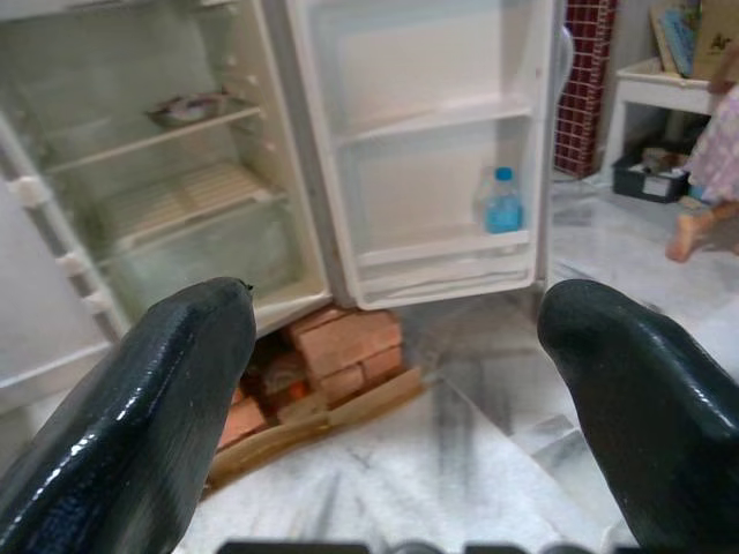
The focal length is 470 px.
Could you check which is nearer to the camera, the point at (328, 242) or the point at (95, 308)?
The point at (95, 308) is nearer.
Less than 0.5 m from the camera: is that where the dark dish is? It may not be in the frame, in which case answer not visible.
no
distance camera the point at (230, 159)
Somewhere near 1.087 m.
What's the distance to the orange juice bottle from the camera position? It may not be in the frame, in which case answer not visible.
not visible
